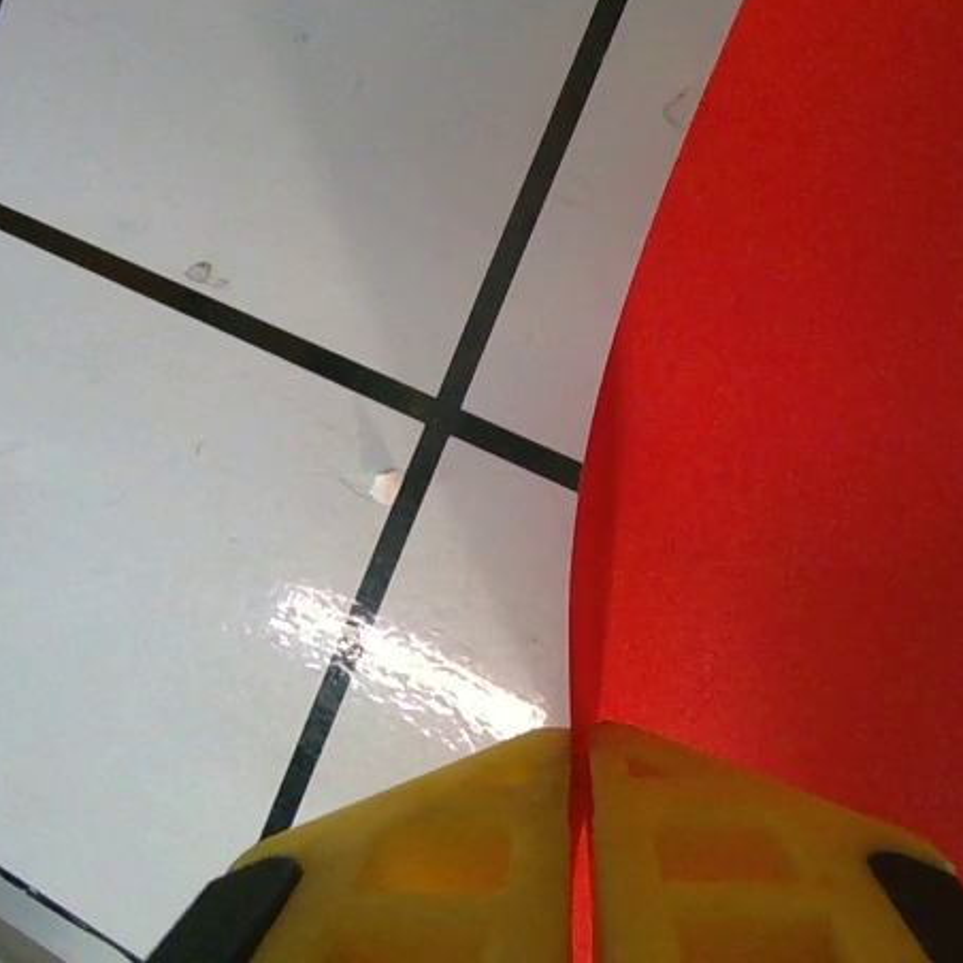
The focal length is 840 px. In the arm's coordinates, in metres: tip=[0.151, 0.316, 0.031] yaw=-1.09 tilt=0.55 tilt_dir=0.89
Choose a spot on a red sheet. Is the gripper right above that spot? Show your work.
Red sheet: pixel (942, 476)
Where the gripper would land: (614, 721)
Offset right in the picture: about 0.042 m
Offset up in the picture: about 0.032 m
Picture right, in the arm's axes = (cos(yaw), sin(yaw)) = (cos(-1.09), sin(-1.09)) = (0.462, -0.887)
Picture up, in the arm's axes = (-sin(yaw), cos(yaw)) = (0.887, 0.462)
Move = offset right * picture right + offset up * picture up = 0.042 * (0.462, -0.887) + 0.032 * (0.887, 0.462) = (0.048, -0.022) m
Goal = tip + move = (0.151, 0.316) + (0.048, -0.022) = (0.199, 0.294) m
Length of the move = sqrt(0.048^2 + (-0.022)^2) = 0.053 m
Lined up (within 0.02 m)? 0.053 >= 0.02, so no
